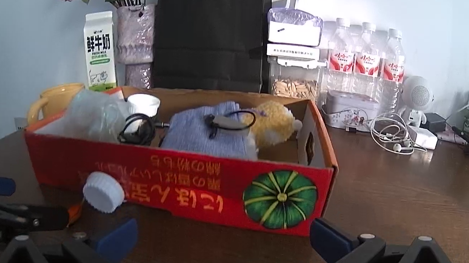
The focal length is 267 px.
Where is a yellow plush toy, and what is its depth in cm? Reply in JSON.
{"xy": [275, 122], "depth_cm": 31.9}
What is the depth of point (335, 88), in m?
0.54
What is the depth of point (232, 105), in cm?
33.4
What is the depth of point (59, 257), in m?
0.07
